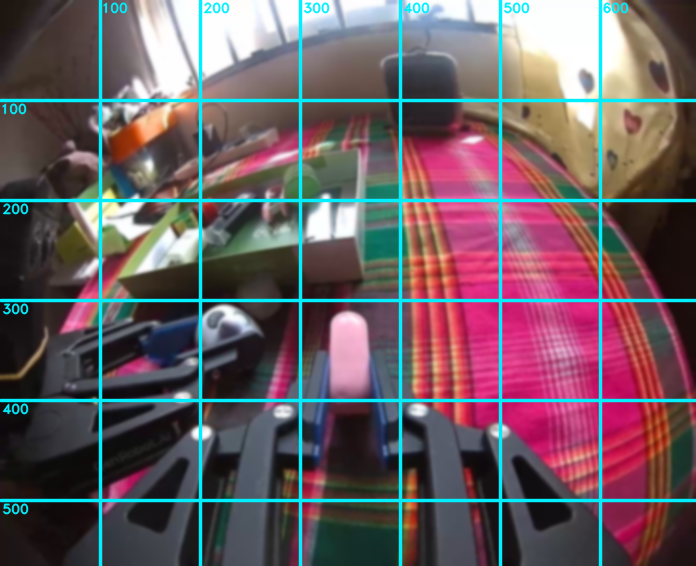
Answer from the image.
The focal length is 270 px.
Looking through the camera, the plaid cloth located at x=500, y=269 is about 0.15 m away.
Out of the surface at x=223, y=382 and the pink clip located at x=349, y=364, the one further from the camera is the surface at x=223, y=382.
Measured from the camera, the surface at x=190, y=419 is 0.08 m away.
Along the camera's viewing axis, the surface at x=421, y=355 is 0.13 m out.
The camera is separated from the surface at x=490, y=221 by 0.19 m.
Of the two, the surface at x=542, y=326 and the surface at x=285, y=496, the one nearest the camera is the surface at x=285, y=496.
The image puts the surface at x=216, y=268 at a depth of 0.17 m.
